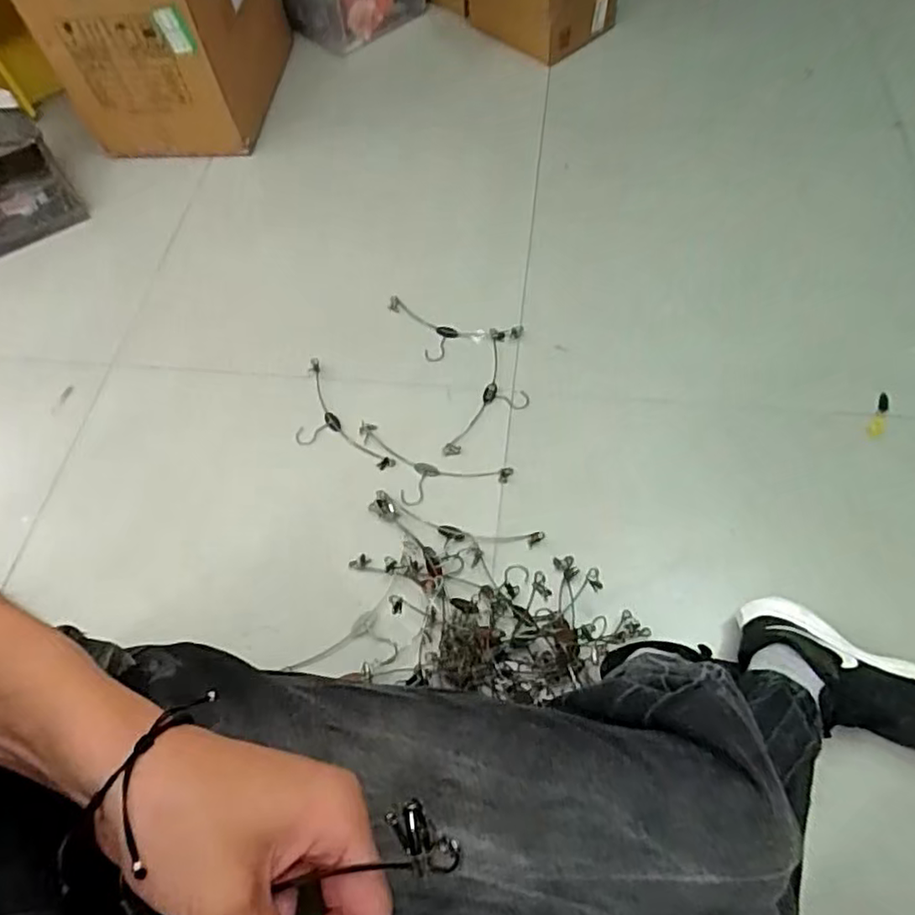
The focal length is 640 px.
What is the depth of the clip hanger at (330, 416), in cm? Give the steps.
Edges: (311, 358), (395, 467)
True size ≈ 24.1 cm
Size in the image = √((395 − 311)² + (467 − 358)²) = 138 px
Distance from the camera = focal length × true size / size in the image = 640 × 24.1 / 138 = 111.8 cm
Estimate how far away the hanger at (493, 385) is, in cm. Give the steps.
Edges: (512, 327), (458, 455)
True size ≈ 24.8 cm
Size in the image = √((512 − 458)² + (455 − 327)²) = 139 px
Distance from the camera = focal length × true size / size in the image = 640 × 24.8 / 139 = 114.2 cm
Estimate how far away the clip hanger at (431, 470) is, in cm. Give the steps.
Edges: (358, 432), (510, 479)
True size ≈ 26.9 cm
Size in the image = √((510 − 358)² + (479 − 432)²) = 159 px
Distance from the camera = focal length × true size / size in the image = 640 × 26.9 / 159 = 108.3 cm
